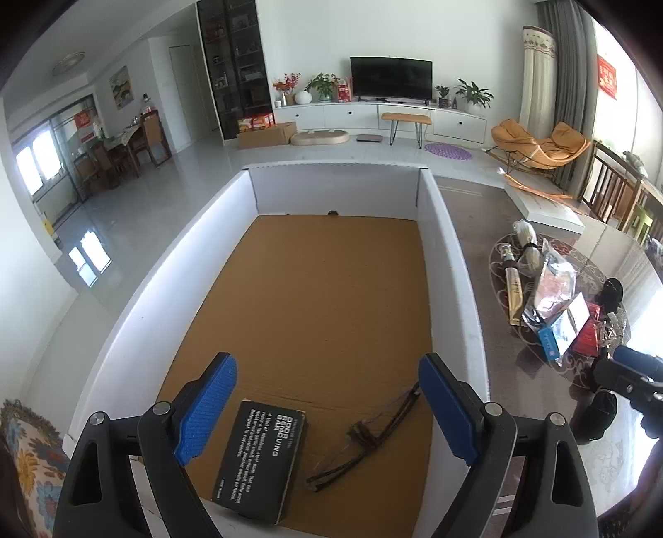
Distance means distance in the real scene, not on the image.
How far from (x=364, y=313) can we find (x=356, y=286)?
0.135 ft

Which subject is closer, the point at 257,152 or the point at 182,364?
the point at 182,364

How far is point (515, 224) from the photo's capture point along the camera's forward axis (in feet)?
1.225

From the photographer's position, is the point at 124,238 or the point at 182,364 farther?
the point at 124,238

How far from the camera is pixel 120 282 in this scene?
132.9 centimetres

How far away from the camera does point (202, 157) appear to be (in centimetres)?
273.3

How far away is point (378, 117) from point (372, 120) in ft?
0.233

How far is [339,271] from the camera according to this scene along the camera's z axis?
34.0 cm

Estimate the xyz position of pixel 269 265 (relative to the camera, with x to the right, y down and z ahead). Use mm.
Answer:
(-81, -27, 359)

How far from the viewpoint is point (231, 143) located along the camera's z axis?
9.350 ft

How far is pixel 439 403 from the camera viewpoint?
3.41 inches

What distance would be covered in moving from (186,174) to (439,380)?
122.20 inches

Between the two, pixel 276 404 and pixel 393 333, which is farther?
pixel 393 333

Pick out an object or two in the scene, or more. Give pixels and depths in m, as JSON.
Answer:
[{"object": "white-walled box", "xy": [449, 289], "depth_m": 0.201}, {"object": "black odor-removing-bar box", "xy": [261, 457], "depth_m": 0.160}]

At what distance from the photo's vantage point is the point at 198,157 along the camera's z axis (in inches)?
109.43

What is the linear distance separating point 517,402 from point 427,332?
0.135 meters

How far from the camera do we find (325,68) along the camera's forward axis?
206.9cm

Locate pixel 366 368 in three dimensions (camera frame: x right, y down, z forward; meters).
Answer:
(0.041, 0.085, 0.245)
